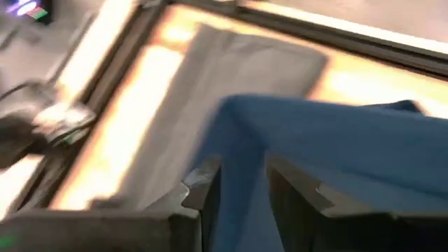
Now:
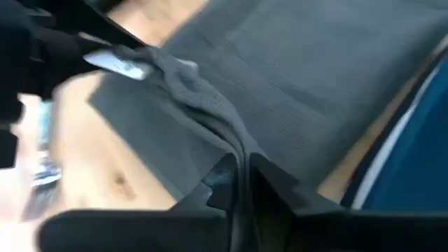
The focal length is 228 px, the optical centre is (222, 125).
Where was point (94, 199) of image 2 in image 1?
out of view
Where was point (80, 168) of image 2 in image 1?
out of view
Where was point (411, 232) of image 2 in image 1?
on the gripper
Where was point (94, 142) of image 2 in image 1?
out of view
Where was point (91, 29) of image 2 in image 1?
moved
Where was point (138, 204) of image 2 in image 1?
out of view
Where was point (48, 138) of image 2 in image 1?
out of view
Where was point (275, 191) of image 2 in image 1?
on the gripper
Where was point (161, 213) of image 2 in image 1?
on the gripper
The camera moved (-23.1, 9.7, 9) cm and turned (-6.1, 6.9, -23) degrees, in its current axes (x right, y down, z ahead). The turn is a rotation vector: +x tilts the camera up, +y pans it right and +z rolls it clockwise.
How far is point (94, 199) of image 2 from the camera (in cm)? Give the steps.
Match in image 1: out of view, so can't triangulate
Depth ≈ 24.6 cm
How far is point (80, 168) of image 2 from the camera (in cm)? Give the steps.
Match in image 1: out of view, so can't triangulate
Depth ≈ 25.8 cm
